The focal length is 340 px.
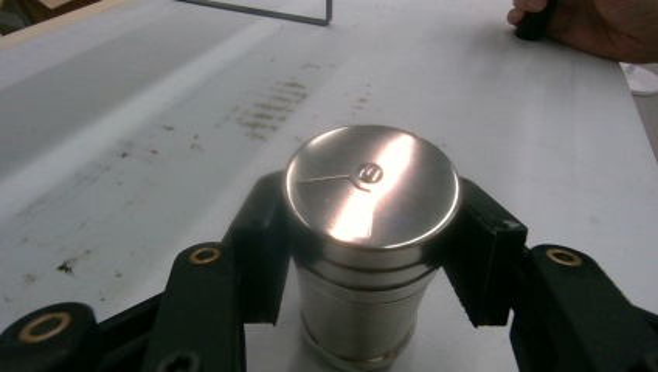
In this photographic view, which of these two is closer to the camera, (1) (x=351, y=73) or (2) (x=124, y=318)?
(2) (x=124, y=318)

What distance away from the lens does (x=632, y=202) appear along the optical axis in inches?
7.11

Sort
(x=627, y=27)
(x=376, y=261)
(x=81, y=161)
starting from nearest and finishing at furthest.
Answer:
1. (x=376, y=261)
2. (x=81, y=161)
3. (x=627, y=27)

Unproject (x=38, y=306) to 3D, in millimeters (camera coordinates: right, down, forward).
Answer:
(-117, 48, 135)

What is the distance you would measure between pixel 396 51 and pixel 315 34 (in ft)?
0.27

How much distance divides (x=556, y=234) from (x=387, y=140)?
0.13 m

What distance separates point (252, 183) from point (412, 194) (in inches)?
5.03

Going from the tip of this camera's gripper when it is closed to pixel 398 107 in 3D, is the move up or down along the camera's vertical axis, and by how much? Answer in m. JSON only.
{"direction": "up", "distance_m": 0.063}

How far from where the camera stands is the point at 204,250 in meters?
0.07

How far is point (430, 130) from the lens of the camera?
222 millimetres

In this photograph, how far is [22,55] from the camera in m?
0.29

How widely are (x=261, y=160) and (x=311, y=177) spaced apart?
12.9cm

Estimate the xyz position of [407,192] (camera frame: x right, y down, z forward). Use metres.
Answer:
(0.017, 0.001, 0.073)

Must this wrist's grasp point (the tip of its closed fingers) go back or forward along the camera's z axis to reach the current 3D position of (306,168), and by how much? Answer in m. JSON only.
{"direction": "back", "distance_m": 0.036}

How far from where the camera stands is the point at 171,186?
0.18 meters

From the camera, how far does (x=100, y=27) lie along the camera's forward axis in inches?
13.09

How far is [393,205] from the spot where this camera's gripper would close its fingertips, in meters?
0.04

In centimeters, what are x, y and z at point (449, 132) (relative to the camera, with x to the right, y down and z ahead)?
(7.8, -3.5, 22.0)

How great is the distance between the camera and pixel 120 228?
0.535 feet

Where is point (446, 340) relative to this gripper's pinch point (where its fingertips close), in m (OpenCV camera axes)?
(0.035, 0.052, 0.015)

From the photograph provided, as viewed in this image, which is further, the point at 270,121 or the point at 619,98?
the point at 619,98

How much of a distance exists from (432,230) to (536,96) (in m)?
0.24

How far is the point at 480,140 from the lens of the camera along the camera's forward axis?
0.22 meters

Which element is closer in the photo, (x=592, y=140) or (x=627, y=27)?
(x=592, y=140)

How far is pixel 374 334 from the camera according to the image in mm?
85

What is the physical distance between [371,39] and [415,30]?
5.3 cm

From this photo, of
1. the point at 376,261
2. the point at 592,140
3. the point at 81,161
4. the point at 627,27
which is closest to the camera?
the point at 376,261
